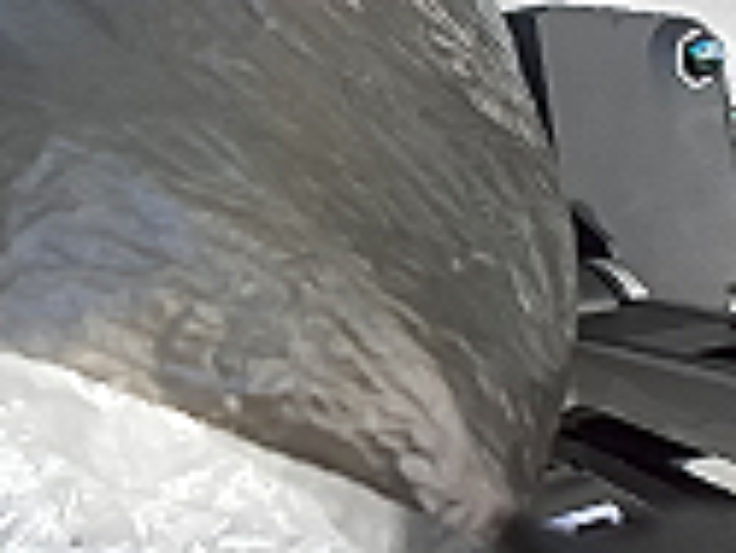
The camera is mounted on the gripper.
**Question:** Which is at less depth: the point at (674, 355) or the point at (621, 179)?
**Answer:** The nearer one is the point at (674, 355).

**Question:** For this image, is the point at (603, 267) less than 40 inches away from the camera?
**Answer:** yes

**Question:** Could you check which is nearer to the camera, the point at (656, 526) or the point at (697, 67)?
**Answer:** The point at (656, 526) is nearer the lens.

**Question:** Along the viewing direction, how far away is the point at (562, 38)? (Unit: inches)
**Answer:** Approximately 20.0 inches.

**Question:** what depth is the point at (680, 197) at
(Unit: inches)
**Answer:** Close to 21.4 inches.

